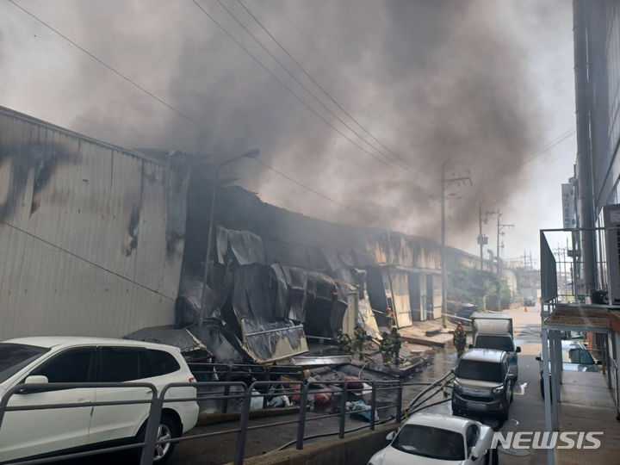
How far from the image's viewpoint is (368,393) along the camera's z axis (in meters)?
10.7

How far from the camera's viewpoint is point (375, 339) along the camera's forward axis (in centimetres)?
1730

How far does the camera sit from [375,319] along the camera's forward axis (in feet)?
66.9

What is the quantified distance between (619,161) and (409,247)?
1975 centimetres

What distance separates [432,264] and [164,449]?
91.2ft

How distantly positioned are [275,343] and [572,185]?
29580 millimetres

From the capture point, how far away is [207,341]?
10.4 m

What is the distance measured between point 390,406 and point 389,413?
5.92ft

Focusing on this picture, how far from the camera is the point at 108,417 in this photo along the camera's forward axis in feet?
12.2

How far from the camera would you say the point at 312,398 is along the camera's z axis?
9.24m

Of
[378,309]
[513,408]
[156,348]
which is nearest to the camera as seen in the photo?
[156,348]

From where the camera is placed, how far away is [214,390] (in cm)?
904

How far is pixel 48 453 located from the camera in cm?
324

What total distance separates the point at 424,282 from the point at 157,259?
21101 millimetres

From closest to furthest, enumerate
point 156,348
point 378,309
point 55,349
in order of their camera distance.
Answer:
1. point 55,349
2. point 156,348
3. point 378,309

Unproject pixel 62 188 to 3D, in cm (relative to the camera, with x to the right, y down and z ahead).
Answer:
(-575, -103, 900)

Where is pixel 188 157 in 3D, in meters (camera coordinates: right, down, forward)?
(-3.75, -2.32, 11.91)

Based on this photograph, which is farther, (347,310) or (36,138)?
(347,310)

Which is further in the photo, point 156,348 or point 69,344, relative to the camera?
point 156,348

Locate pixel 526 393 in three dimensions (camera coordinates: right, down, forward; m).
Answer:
(6.65, 4.93, 11.90)

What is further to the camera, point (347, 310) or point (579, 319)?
point (347, 310)

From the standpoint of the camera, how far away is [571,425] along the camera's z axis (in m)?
6.56

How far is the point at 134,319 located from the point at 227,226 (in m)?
4.68
